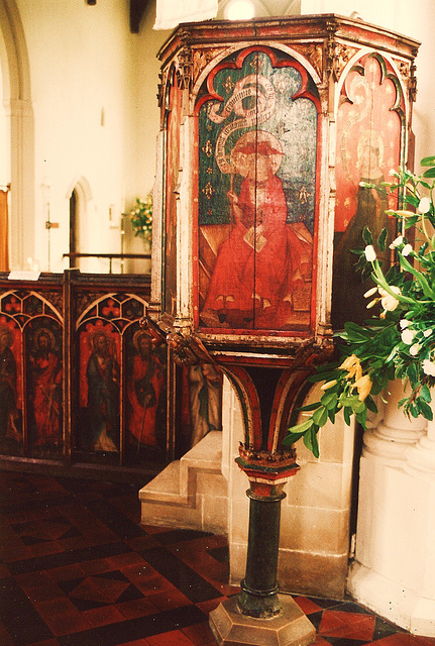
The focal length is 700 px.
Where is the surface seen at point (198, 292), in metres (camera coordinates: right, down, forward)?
(-0.07, -0.10, 2.39)

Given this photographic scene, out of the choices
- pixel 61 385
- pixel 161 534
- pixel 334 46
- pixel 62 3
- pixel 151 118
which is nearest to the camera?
pixel 334 46

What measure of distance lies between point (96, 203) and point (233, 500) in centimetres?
1072

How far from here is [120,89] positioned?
14.7m

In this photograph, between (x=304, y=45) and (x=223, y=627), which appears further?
(x=223, y=627)

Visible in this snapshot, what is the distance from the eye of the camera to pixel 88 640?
106 inches

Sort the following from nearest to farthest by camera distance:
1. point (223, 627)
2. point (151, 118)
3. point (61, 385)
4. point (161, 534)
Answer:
point (223, 627)
point (161, 534)
point (61, 385)
point (151, 118)

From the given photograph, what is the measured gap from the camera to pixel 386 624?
2873mm

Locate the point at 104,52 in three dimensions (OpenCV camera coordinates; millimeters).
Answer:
(-2153, -5142, 13359)

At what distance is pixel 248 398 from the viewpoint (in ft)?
8.49

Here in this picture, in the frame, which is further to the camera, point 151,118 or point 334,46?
point 151,118

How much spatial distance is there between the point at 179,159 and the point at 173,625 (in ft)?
5.96

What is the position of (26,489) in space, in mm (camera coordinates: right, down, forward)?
(-1193, 1038, 4387)

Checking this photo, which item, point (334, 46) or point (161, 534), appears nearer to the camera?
point (334, 46)

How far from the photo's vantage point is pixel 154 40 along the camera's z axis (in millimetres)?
15688

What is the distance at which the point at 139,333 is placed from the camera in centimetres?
454

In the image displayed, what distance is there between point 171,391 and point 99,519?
0.94 m

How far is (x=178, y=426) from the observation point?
14.8 ft

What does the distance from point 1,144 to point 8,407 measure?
20.5 ft

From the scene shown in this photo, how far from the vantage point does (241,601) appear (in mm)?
2734

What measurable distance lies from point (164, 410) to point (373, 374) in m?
2.50

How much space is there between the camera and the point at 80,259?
12.8 meters

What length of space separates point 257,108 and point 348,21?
39 cm
